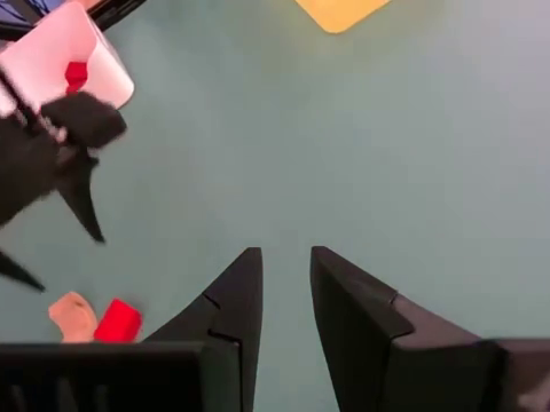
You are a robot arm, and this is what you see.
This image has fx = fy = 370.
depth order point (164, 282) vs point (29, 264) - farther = point (29, 264)
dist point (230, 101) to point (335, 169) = 158 millimeters
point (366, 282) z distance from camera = 83 millimeters
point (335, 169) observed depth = 354 millimeters
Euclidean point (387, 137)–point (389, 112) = 28 millimeters
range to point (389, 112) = 361 millimeters
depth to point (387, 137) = 351 millimeters
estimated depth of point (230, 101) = 429 millimeters
